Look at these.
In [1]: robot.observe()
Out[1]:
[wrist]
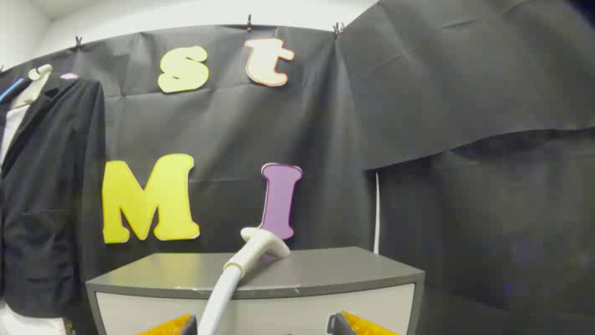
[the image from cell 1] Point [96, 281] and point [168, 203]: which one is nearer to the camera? point [96, 281]
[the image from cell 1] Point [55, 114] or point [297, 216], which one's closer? point [55, 114]
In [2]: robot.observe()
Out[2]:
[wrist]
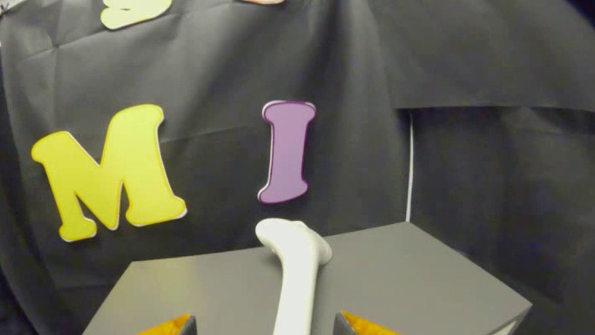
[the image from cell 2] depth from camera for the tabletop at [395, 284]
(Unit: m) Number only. 0.292
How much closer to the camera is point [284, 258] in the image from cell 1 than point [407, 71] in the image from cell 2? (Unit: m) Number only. 0.083
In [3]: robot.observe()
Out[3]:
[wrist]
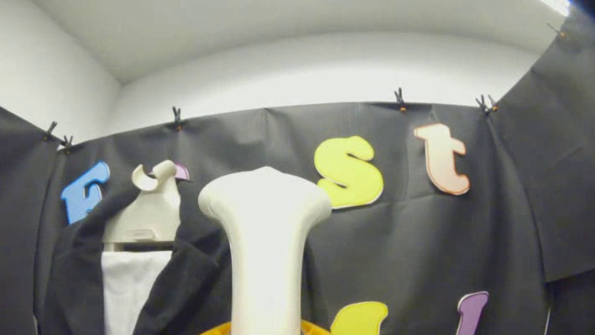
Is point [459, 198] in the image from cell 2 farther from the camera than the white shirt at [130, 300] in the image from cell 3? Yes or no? yes
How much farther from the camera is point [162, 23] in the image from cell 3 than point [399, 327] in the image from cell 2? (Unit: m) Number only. 1.372
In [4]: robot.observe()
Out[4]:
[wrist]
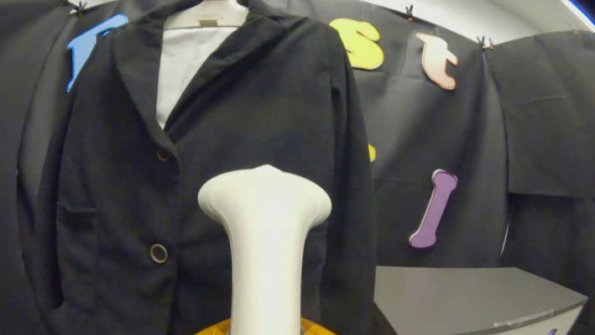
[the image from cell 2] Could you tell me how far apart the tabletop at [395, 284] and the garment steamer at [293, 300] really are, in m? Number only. 0.150
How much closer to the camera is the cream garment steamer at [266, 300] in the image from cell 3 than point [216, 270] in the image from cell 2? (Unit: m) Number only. 0.261
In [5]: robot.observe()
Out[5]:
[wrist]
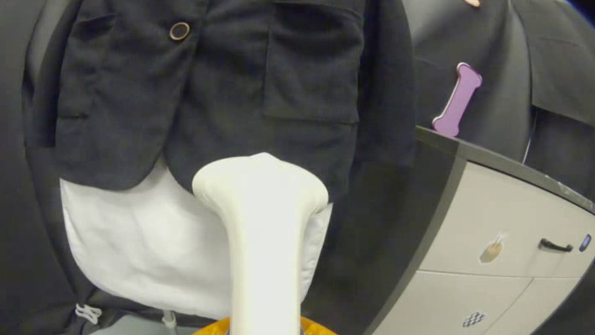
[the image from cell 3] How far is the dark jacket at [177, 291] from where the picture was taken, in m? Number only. 0.219
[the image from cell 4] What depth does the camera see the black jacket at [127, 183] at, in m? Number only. 0.264
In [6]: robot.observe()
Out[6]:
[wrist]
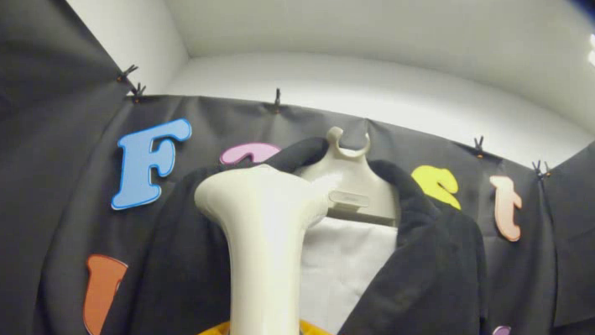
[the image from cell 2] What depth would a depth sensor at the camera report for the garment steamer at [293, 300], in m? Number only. 0.220
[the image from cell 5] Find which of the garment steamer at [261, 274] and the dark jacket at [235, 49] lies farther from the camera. dark jacket
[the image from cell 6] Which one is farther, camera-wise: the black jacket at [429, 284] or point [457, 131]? point [457, 131]
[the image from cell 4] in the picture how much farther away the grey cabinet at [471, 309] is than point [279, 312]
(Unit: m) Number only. 0.168
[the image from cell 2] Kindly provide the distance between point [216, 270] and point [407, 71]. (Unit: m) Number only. 0.679
